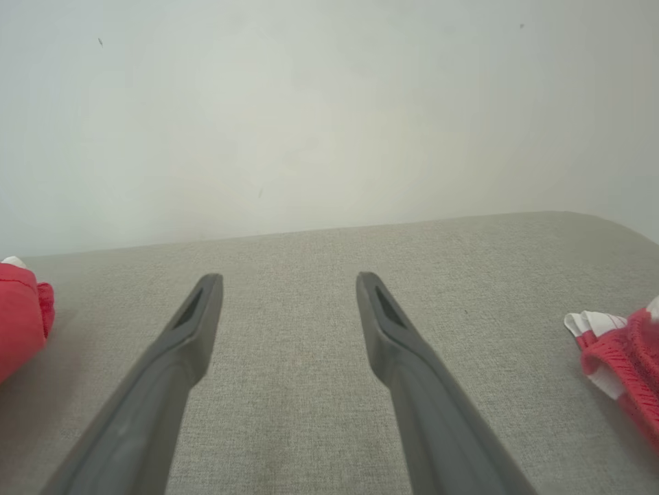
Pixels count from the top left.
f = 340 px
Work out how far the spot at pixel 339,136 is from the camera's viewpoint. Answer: Its depth is about 497mm.
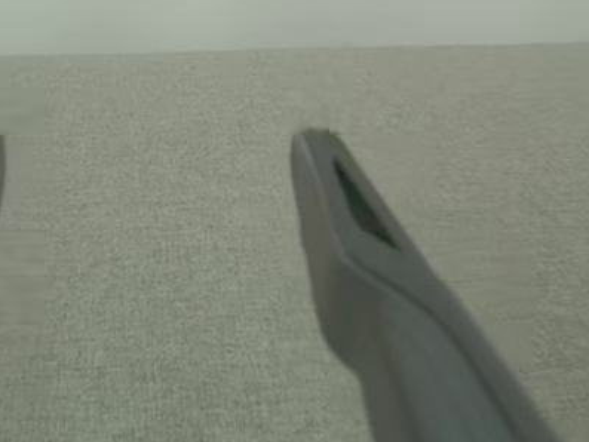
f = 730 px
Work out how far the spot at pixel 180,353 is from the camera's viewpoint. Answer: Its depth is about 245mm.
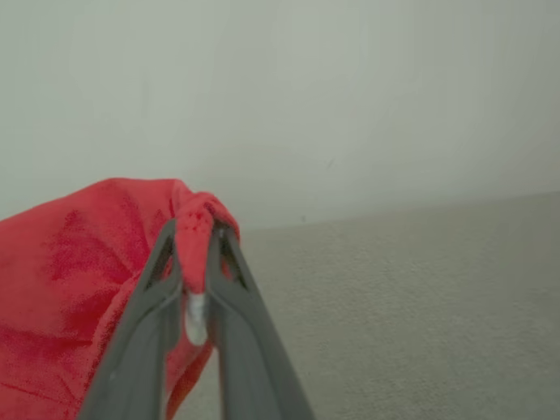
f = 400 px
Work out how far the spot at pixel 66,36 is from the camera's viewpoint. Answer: Its depth is about 393mm.
